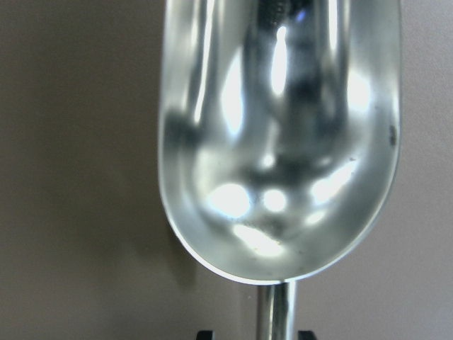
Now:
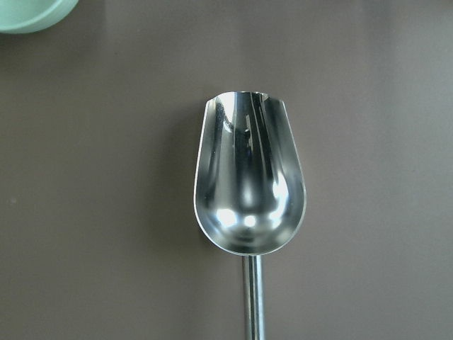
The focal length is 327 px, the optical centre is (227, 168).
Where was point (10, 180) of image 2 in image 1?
out of view
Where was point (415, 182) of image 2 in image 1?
out of view
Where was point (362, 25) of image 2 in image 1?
out of view
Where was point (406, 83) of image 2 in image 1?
out of view
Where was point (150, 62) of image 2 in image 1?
out of view
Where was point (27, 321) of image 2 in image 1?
out of view
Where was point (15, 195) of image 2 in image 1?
out of view
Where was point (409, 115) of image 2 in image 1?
out of view
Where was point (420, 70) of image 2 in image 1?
out of view
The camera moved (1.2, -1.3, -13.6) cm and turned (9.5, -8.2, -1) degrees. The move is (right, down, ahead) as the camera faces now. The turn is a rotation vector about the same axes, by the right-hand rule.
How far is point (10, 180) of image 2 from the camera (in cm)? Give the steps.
Same point in image 1: out of view, so can't triangulate
Depth by eye ≈ 28.7 cm
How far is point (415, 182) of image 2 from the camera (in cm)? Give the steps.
Same point in image 1: out of view, so can't triangulate
Depth by eye ≈ 29.8 cm
